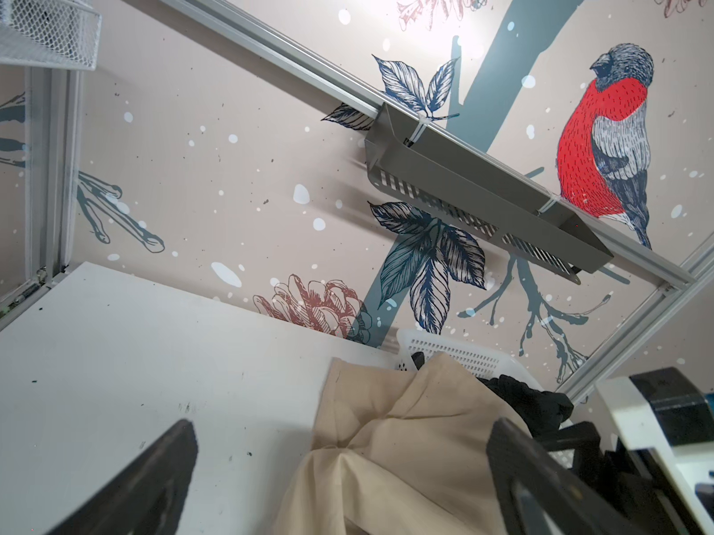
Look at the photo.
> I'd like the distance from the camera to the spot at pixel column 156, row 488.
Roughly 0.074 meters.
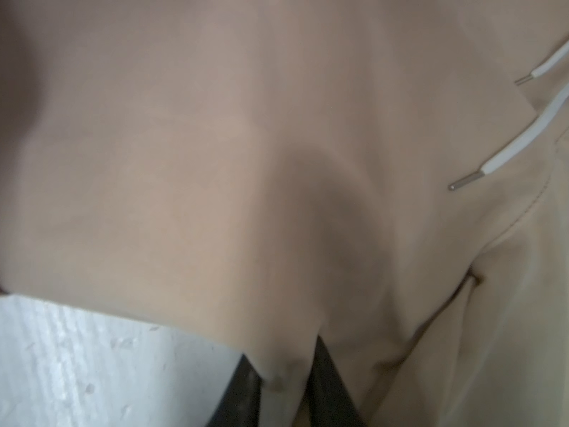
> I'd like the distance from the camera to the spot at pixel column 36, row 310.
Roughly 0.076 meters.
